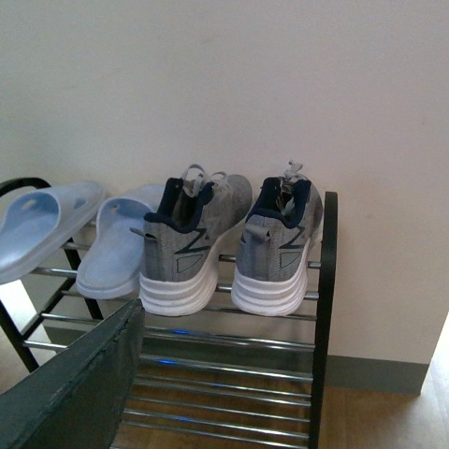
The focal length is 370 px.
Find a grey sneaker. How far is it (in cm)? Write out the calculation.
Pixel: (283, 220)
Opposite edges: (244, 230), (310, 246)
Span in the image = √((310 − 244)² + (246 − 230)²) = 68 px
Actual span ≈ 8.3 cm
Depth = focal length × actual span ÷ span in the image = 370 × 8.3 ÷ 68 = 45.2 cm
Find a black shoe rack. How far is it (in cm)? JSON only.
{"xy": [234, 388], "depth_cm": 87.2}
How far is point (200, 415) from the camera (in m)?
0.834
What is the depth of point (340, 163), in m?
0.559
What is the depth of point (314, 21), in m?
0.472
